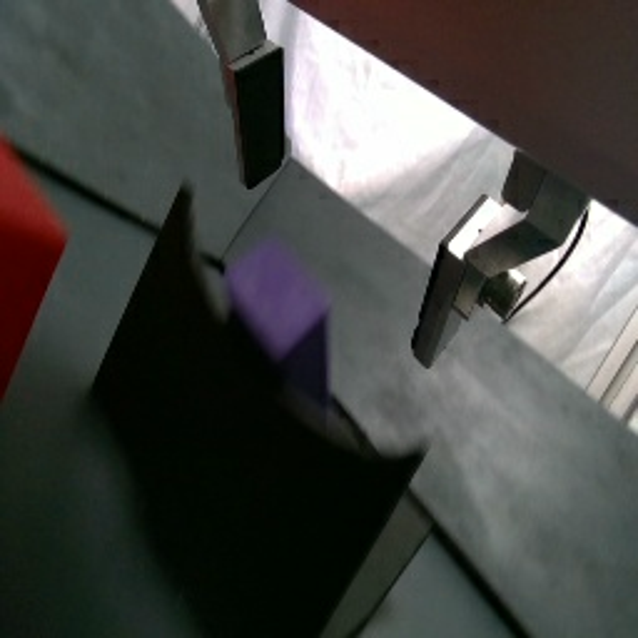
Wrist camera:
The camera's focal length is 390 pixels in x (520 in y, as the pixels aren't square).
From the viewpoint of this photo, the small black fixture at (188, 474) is 0.131 metres away.
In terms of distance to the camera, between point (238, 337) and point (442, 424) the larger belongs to point (442, 424).
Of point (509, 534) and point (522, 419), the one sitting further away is point (522, 419).
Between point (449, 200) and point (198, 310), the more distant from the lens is point (449, 200).
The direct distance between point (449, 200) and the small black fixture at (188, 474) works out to 0.521 metres.
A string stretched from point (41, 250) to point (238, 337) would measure 0.060 metres.
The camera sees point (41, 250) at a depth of 0.112 metres.
